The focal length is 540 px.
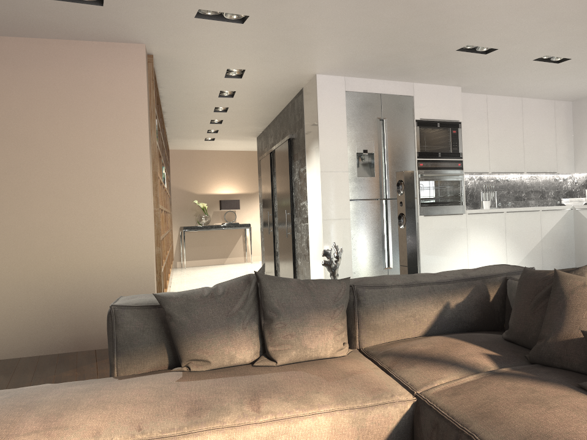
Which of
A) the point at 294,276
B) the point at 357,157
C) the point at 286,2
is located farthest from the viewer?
the point at 294,276

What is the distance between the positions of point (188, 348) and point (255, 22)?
9.13 ft

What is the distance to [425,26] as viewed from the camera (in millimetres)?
4220

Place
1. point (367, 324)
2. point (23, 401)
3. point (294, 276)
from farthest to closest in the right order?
1. point (294, 276)
2. point (367, 324)
3. point (23, 401)

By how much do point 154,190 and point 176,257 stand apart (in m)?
7.03

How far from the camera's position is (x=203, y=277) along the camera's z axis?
9.53 m

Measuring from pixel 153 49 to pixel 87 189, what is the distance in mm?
1321

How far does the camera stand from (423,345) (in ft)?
7.63

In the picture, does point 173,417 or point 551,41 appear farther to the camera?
point 551,41

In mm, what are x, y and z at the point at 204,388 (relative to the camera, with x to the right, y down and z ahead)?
(-312, 596, 1968)

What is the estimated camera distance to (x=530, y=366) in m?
1.90

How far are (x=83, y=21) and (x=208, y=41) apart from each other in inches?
37.1

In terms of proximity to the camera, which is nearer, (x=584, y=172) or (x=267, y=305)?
(x=267, y=305)

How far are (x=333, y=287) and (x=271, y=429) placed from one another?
0.81m

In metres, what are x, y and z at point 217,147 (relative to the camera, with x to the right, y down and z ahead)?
(-1.58, -1.53, 11.69)

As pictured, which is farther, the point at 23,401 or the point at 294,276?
the point at 294,276

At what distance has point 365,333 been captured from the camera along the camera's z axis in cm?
257

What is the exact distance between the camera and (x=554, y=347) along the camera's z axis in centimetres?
186

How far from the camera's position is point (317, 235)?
5.93m

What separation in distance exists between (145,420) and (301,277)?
16.6ft

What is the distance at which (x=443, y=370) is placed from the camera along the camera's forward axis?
1991 millimetres

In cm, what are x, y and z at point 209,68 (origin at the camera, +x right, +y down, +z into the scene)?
(-82, -149, 545)

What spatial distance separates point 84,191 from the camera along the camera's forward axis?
15.0 ft
